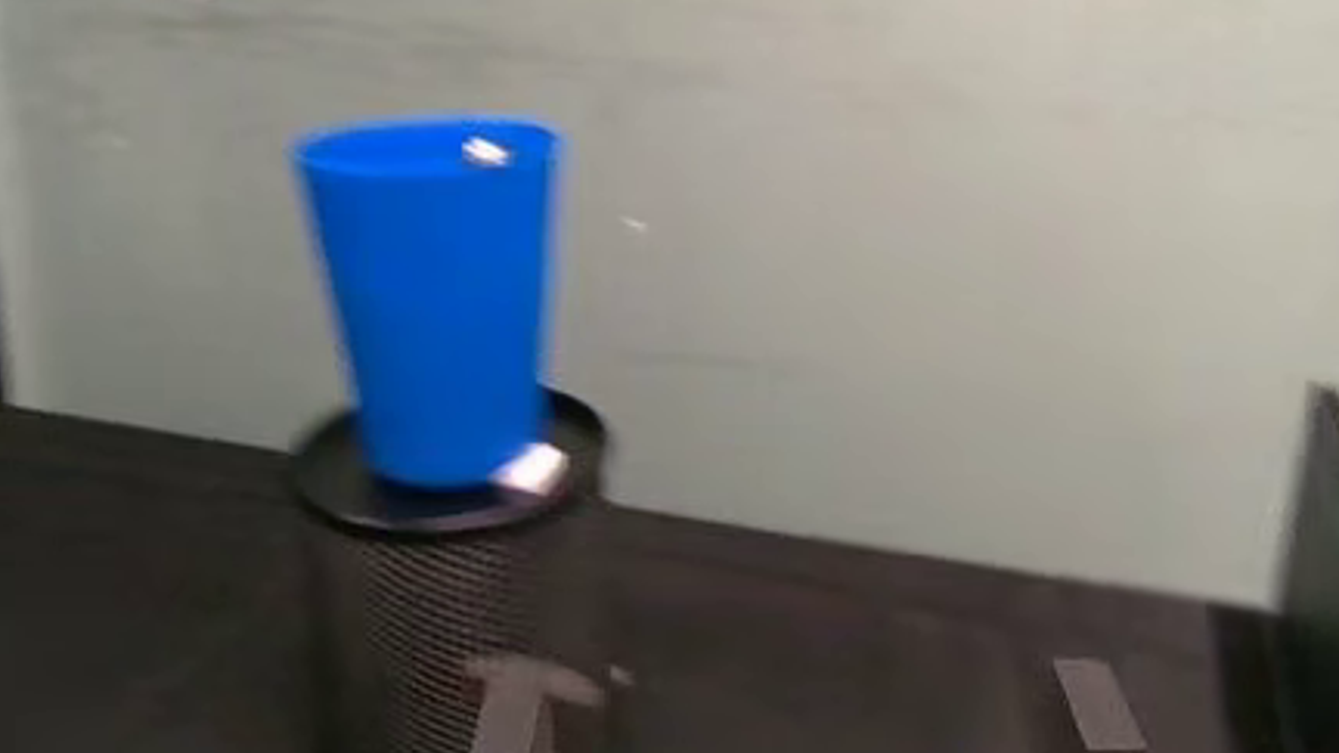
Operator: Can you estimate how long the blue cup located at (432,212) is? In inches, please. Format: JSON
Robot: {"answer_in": 3.8}
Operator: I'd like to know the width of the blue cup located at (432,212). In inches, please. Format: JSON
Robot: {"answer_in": 1.9}
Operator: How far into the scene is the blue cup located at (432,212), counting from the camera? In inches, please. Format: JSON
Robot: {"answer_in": 10.6}
